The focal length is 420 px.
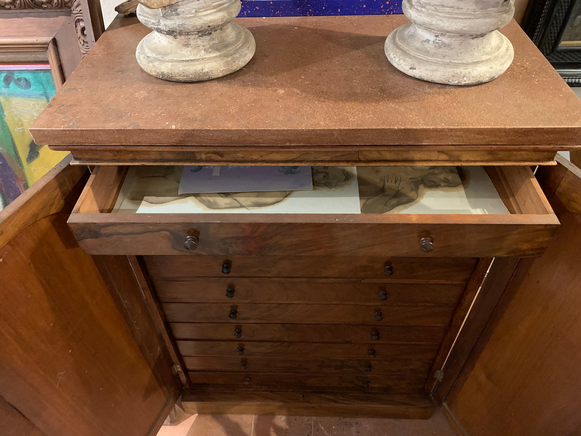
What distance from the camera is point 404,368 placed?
1.19 m

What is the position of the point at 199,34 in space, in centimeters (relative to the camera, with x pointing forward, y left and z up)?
(74, 16, 32)

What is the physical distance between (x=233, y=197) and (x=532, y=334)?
672 mm

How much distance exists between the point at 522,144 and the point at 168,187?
65 centimetres

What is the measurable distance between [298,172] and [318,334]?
0.45 m

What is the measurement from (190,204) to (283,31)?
0.43 metres

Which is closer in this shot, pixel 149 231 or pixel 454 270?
pixel 149 231

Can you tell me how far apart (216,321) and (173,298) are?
0.13 meters

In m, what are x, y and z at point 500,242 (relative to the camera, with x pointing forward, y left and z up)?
(0.71, -0.36, -0.04)

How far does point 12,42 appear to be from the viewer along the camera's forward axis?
1027 millimetres

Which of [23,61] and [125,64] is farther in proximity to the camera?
[23,61]

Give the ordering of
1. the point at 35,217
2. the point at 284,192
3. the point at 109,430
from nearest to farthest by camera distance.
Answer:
the point at 35,217 < the point at 284,192 < the point at 109,430

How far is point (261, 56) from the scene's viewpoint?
2.72 feet

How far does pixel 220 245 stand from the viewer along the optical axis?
2.41 feet

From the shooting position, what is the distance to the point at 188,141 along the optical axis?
676mm

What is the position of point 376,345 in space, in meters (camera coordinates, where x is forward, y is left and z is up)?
(1.11, -0.23, -0.34)

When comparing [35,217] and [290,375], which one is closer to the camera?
[35,217]

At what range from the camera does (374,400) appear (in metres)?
1.26

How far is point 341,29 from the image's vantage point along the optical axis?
90cm

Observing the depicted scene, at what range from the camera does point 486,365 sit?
40.2 inches

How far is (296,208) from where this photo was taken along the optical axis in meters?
0.80

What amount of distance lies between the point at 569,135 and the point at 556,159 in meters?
0.09

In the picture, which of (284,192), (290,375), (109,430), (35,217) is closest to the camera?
(35,217)
